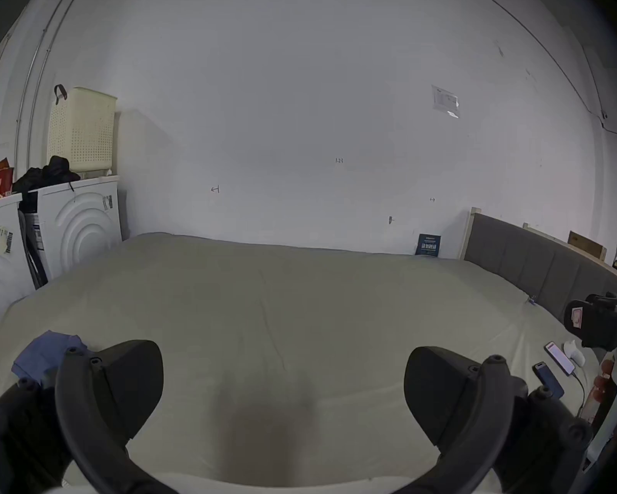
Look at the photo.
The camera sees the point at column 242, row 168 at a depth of 105 cm.
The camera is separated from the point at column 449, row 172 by 113 cm.
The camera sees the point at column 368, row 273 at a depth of 88 cm.
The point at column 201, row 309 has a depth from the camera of 51 cm.
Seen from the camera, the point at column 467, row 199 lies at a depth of 120 cm.
